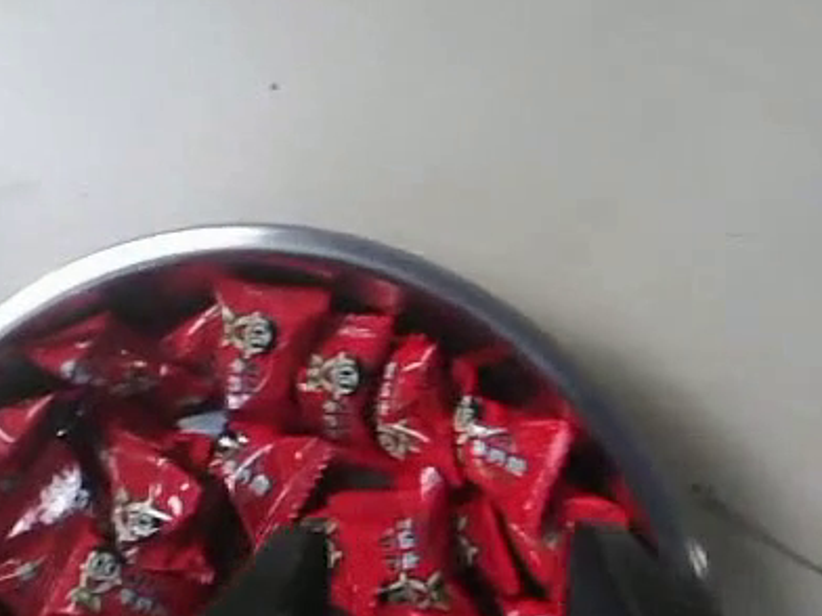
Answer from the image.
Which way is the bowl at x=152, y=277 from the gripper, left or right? My answer: left.
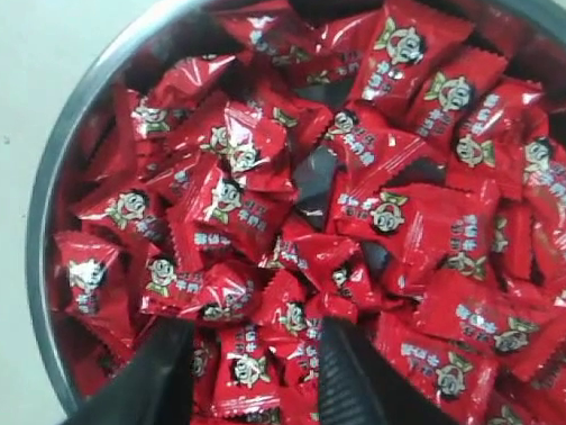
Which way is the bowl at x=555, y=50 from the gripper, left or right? My answer: right.
